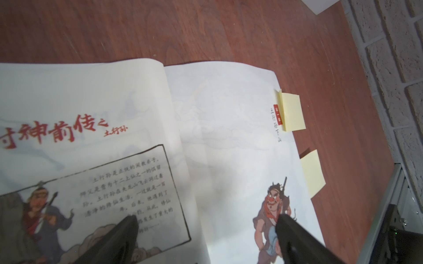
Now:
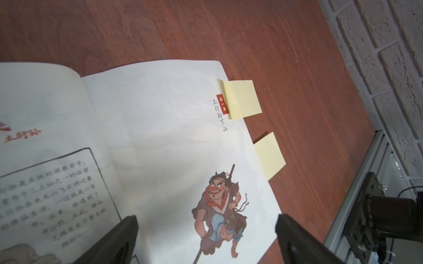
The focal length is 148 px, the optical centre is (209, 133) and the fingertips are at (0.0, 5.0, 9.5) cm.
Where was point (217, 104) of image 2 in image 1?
[274, 113]
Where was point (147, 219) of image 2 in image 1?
[211, 221]
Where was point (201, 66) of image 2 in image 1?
[260, 74]
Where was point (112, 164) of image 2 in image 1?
[184, 160]
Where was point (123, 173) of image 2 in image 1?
[193, 170]
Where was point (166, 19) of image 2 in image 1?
[232, 23]
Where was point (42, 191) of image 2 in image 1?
[127, 181]
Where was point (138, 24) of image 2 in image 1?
[210, 24]
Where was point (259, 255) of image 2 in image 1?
out of view
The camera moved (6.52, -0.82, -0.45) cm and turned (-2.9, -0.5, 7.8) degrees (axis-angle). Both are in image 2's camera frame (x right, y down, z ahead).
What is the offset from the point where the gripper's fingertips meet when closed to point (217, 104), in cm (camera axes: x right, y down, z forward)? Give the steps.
Same point in image 1: (274, 113)
Lens distortion: small
Without the rotation = (274, 113) rotated by (2.9, 0.5, -7.8) degrees = (272, 96)
Parallax in x = 272 - 217 = 55 px
Pixels from centre = 272 - 209 = 63 px
Depth = (focal length * move right - pixels from centre * move ahead) / parallax = (148 * 6.52 - 63 * (-0.45)) / 55 = (964.96 - (-28.35)) / 55 = 993.31 / 55 = 18.1 cm
Right of the camera ~ 1.1 cm
Down from the camera ~ -3.4 cm
Offset = (right, down, depth) - fingertips = (1.1, -3.4, 18.1) - (0.0, 5.0, 9.5) = (1.1, -8.4, 8.6) cm
Between the fingers? no
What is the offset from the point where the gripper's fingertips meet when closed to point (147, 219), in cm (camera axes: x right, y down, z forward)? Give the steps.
Same point in image 1: (211, 221)
Lens distortion: small
Without the rotation = (211, 221) rotated by (2.9, 0.5, -7.8) degrees = (223, 210)
Parallax in x = 223 - 147 = 76 px
Pixels from centre = 223 - 209 = 14 px
Depth = (focal length * move right - pixels from centre * move ahead) / parallax = (148 * 6.52 - 14 * (-0.45)) / 76 = (964.96 - (-6.3)) / 76 = 971.26 / 76 = 12.8 cm
Right of the camera ~ -5.4 cm
Down from the camera ~ 6.9 cm
Offset = (right, down, depth) - fingertips = (-5.4, 6.9, 12.8) - (0.0, 5.0, 9.5) = (-5.4, 1.9, 3.3) cm
Between the fingers? no
